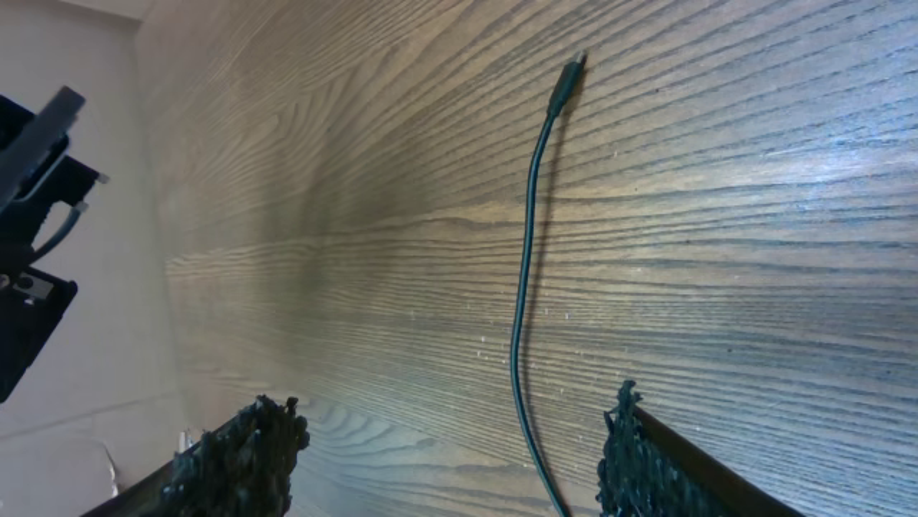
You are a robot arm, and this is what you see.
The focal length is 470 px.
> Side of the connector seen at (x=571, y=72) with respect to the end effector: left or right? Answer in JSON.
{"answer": "right"}
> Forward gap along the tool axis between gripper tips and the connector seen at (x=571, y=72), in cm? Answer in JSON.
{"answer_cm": 16.9}
